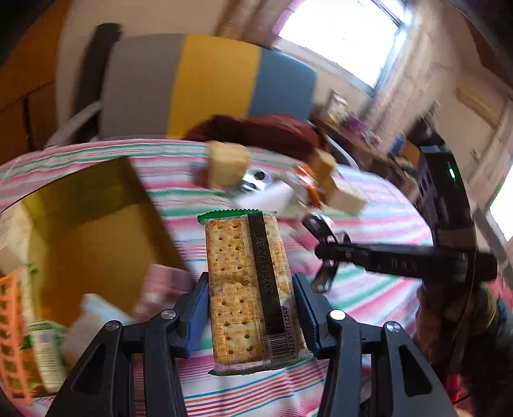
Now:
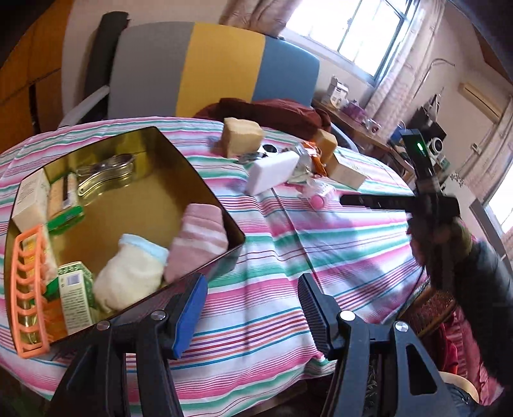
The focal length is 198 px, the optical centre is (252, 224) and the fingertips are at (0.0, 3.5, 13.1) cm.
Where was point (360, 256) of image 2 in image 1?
[359, 301]
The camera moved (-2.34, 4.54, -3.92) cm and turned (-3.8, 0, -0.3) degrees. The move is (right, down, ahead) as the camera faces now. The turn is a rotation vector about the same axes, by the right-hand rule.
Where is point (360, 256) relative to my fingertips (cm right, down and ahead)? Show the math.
Match in image 1: (359, 301)
Lens distortion: too large to triangulate
Estimated depth ≈ 29.9 cm
Right of the camera ≈ 18.6 cm
Down from the camera ≈ 5.5 cm
Offset = (right, down, depth) − fingertips = (18.6, 5.5, 29.9) − (0.0, 3.5, 13.1) = (18.6, 2.0, 16.8) cm
Between the fingers? no
